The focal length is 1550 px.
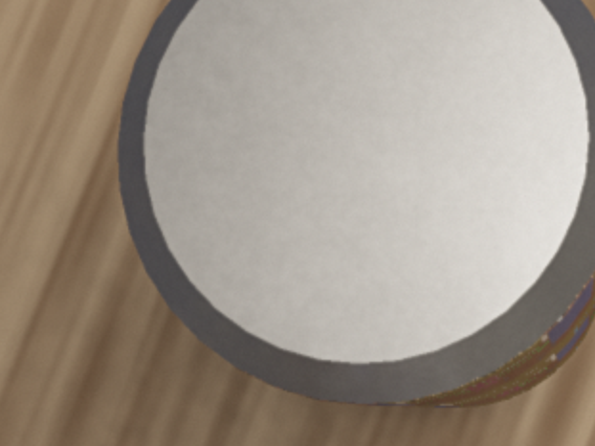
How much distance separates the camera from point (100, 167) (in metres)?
0.302

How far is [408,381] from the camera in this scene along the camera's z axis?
154 mm

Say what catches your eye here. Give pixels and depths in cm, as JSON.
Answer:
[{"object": "can", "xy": [377, 156], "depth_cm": 15.5}]

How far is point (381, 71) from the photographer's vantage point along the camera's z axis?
156 millimetres

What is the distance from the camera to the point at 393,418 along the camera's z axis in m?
0.286

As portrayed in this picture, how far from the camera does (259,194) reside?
0.516 feet

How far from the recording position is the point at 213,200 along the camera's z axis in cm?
15.8
